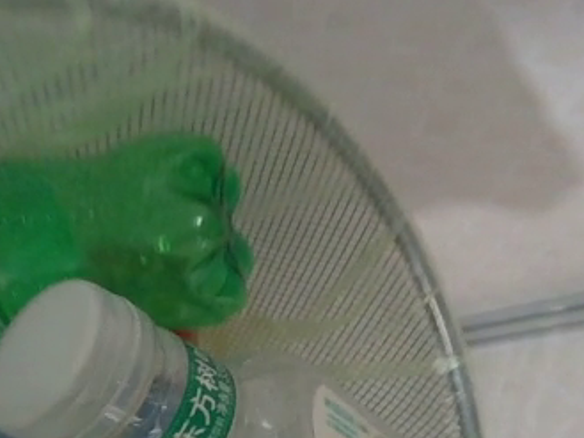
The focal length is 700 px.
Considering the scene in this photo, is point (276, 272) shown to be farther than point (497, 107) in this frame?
No

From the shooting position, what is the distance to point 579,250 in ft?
2.30

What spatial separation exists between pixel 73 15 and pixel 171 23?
0.101 ft

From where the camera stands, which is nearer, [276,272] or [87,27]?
[87,27]

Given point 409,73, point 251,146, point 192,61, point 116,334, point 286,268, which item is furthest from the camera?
point 409,73

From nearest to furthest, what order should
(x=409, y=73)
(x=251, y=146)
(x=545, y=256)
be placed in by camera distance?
(x=251, y=146) < (x=409, y=73) < (x=545, y=256)

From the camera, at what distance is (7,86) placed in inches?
7.21

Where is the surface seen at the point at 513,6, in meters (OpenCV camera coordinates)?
(0.138, -0.132, 0.435)

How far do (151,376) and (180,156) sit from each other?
7.5 cm

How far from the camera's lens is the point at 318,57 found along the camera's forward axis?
0.49 metres

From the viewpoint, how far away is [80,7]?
0.545 ft

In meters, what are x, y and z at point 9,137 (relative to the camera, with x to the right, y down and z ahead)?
(-0.083, -0.024, 0.217)

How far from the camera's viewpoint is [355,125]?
555 mm

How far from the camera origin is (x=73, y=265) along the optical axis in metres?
0.20

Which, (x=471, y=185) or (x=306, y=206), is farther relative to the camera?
(x=471, y=185)

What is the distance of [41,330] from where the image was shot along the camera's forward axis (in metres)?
0.16

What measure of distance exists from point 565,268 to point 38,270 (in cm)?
65.9

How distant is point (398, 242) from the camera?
0.26 m

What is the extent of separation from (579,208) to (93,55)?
54.8 centimetres

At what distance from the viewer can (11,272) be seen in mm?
195

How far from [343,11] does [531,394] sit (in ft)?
1.82

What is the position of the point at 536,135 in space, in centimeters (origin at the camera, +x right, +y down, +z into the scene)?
(19.4, -6.6, 54.3)
